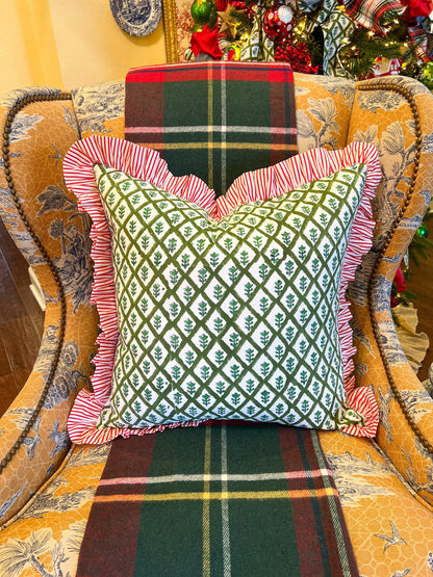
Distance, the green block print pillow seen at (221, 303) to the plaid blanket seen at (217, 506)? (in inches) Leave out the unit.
13.7
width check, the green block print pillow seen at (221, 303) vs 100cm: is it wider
nope
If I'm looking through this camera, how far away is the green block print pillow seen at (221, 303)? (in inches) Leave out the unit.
43.9
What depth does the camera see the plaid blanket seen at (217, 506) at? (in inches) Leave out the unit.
41.7
